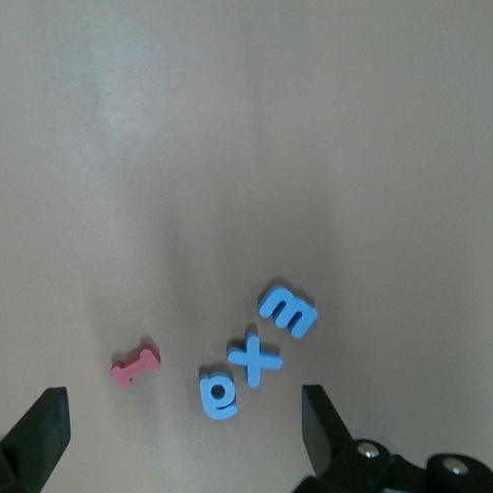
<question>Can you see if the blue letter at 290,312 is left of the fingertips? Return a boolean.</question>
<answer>false</answer>
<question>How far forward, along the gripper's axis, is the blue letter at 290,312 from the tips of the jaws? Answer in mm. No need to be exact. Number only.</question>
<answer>105</answer>
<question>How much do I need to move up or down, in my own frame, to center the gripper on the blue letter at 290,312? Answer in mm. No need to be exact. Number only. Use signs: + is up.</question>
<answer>+4</answer>
